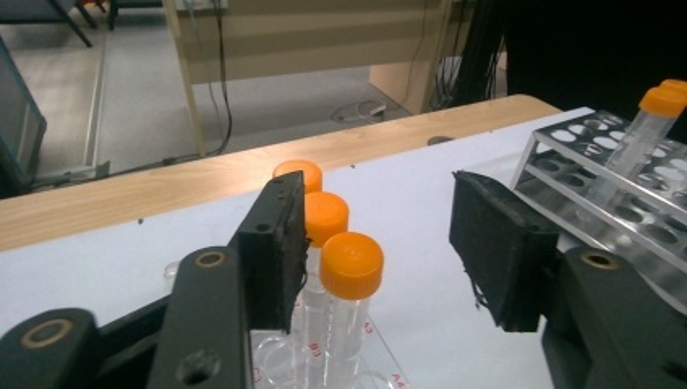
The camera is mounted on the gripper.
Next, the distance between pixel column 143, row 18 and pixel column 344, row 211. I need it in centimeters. Approximately 412.4 cm
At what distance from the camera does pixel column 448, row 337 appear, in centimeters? Approximately 22.4 cm
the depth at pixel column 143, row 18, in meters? Approximately 3.359 m
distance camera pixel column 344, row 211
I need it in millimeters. Approximately 131 mm
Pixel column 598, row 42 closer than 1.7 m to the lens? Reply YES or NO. YES
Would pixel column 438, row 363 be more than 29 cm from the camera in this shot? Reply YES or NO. NO
